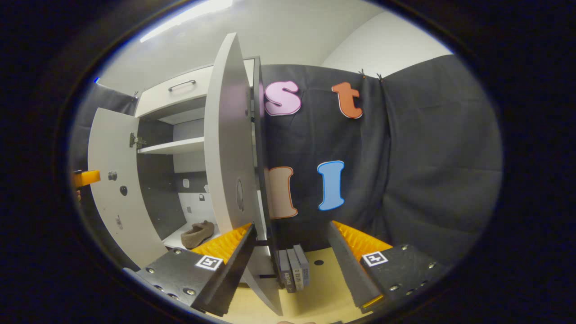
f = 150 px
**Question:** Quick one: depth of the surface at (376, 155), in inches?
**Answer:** 27.4 in

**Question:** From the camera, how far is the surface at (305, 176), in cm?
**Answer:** 69.3 cm

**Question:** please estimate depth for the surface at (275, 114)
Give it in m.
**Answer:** 0.644 m

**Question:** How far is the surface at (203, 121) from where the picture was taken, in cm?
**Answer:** 59.0 cm

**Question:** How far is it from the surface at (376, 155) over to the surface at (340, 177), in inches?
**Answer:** 10.4 in

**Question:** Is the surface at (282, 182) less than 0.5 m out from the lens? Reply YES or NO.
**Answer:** NO

